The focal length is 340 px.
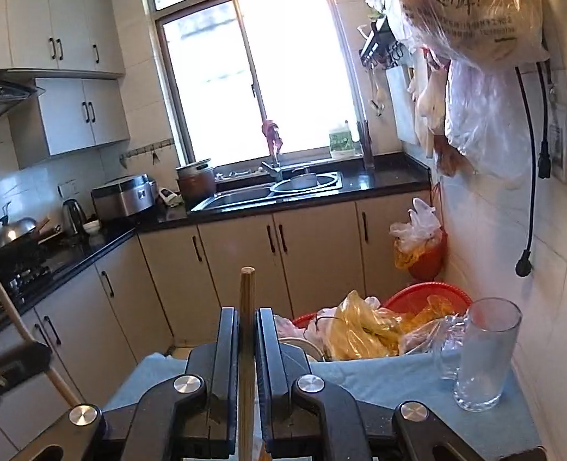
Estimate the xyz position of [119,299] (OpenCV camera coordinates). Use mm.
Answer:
(-757, 328, 1400)

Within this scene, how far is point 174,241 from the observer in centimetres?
158.7

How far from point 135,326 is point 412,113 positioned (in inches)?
64.43

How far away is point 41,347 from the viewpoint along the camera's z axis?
0.143 m

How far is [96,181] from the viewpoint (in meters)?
2.006

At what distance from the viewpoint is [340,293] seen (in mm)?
1545

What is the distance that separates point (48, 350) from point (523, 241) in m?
0.761

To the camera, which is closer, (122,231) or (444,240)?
(444,240)

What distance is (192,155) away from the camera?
2113 mm

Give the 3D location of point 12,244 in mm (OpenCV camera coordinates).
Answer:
(-1076, 57, 1013)

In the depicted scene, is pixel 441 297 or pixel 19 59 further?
pixel 19 59

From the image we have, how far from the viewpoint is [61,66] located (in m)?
1.277

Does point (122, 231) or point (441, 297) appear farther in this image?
point (122, 231)

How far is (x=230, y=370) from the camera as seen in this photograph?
8.7 cm

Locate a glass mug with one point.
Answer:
(486, 351)

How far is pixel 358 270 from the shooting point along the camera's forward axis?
4.891ft

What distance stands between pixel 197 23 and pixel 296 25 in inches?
25.63

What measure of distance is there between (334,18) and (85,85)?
4.950 feet
